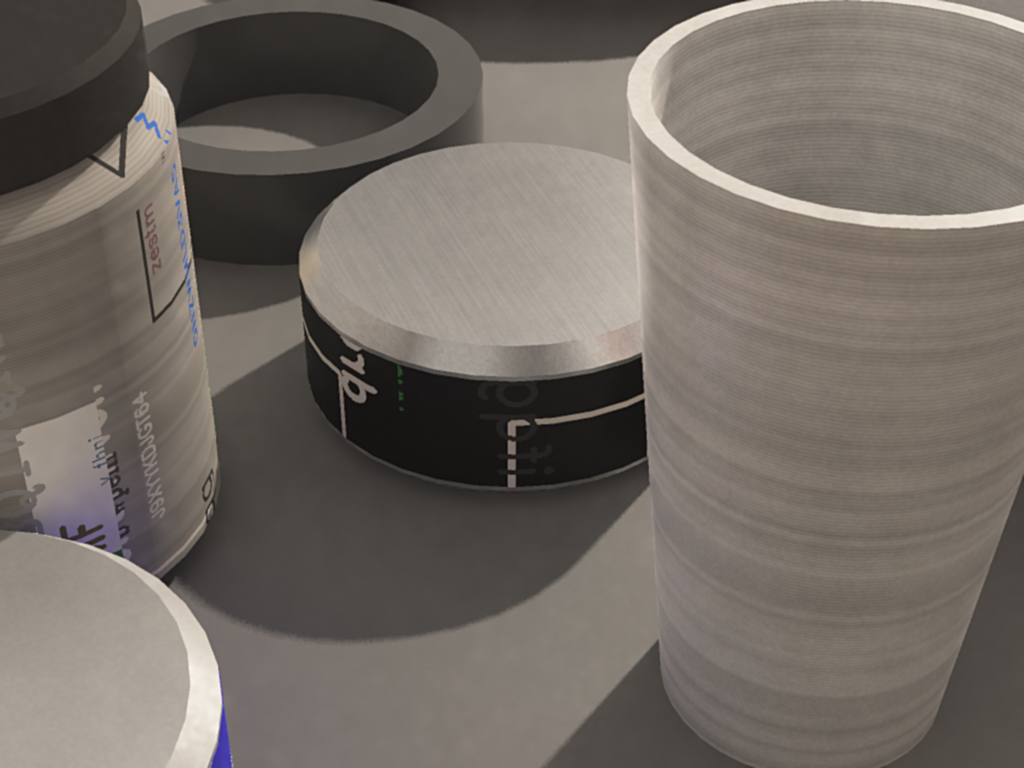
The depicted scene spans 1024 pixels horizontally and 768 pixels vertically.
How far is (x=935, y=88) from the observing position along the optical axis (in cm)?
26.1

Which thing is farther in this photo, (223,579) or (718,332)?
(223,579)

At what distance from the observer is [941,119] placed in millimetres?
262

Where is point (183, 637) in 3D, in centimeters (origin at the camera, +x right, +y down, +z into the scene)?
(-4.8, 3.7, 25.5)

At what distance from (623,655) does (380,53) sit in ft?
0.699

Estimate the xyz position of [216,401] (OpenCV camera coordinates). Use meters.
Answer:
(-0.061, 0.004, 0.359)

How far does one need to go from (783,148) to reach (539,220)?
3.52 inches

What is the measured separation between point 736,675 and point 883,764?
0.032 m

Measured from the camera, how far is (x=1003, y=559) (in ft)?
1.051

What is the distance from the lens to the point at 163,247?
280 millimetres

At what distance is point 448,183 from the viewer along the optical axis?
36.2 cm

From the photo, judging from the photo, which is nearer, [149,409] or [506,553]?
[149,409]

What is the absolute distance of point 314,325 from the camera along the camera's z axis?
0.336m

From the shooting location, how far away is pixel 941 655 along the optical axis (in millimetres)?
267

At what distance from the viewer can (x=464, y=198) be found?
0.357 meters

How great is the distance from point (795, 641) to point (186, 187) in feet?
0.646

